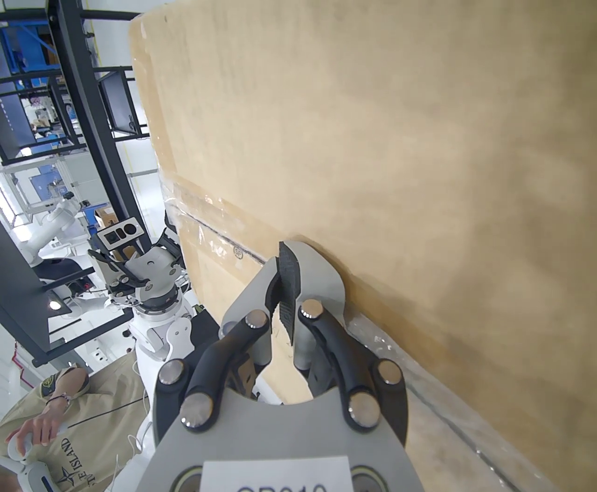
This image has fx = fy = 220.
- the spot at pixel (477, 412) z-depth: 78 mm
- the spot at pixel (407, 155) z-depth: 63 mm
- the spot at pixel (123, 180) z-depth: 517 mm
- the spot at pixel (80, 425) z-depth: 594 mm
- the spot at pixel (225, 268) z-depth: 185 mm
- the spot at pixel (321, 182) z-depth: 88 mm
